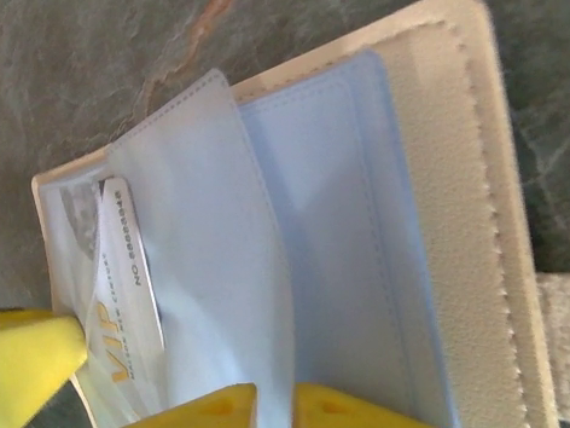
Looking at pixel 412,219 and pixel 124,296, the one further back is pixel 124,296.
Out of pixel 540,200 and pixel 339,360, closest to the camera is pixel 540,200.
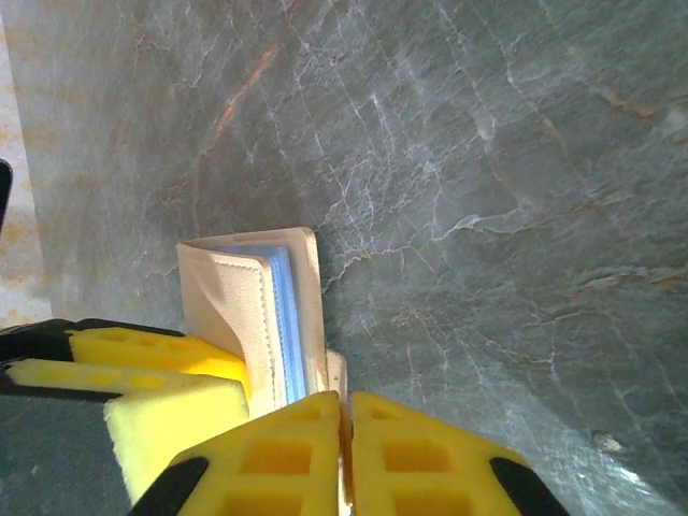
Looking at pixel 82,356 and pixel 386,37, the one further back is pixel 82,356.
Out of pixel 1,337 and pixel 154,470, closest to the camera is pixel 154,470.
